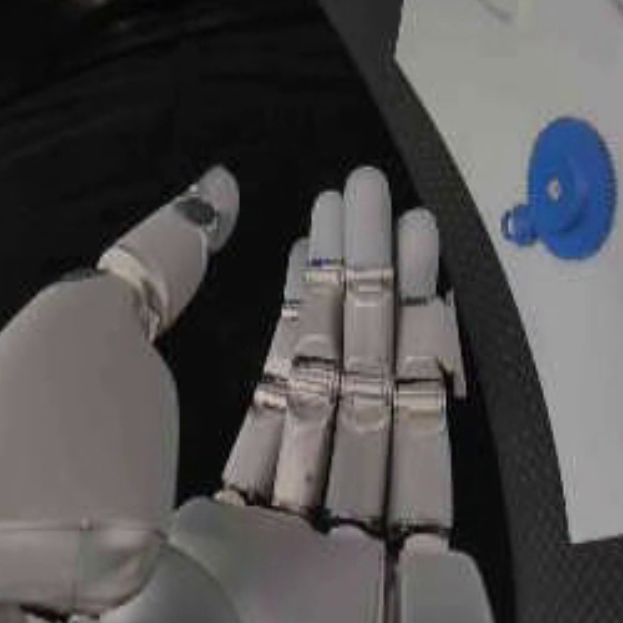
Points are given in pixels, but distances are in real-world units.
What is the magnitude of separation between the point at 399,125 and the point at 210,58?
2.645 feet

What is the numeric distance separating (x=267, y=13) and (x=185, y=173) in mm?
621

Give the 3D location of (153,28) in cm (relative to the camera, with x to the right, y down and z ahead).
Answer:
(-49.4, -80.2, 93.7)

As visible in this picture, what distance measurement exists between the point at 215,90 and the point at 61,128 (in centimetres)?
51.8

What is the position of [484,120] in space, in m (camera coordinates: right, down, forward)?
(0.132, -0.107, 0.228)

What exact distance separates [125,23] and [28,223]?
71.9 centimetres

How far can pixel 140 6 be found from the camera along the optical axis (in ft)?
2.999

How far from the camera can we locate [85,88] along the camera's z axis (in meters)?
0.877

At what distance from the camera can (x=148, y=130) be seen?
0.800 m

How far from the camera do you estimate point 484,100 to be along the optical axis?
0.731 feet

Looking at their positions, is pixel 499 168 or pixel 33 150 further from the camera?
pixel 33 150

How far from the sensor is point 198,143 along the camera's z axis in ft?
2.570

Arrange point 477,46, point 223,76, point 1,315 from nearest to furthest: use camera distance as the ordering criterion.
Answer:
1. point 477,46
2. point 1,315
3. point 223,76

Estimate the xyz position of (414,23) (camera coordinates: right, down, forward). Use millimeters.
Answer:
(110, -209, 279)

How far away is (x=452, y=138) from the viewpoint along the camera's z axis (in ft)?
0.910

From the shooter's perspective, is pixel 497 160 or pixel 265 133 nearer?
pixel 497 160

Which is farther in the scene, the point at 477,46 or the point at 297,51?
the point at 297,51

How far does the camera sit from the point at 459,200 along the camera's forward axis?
295 millimetres

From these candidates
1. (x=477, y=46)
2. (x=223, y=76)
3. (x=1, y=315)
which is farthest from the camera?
(x=223, y=76)

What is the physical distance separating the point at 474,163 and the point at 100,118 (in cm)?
100.5

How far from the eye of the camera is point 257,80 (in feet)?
2.866

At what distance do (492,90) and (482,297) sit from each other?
0.437ft

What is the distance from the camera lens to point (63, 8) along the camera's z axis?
0.790 m
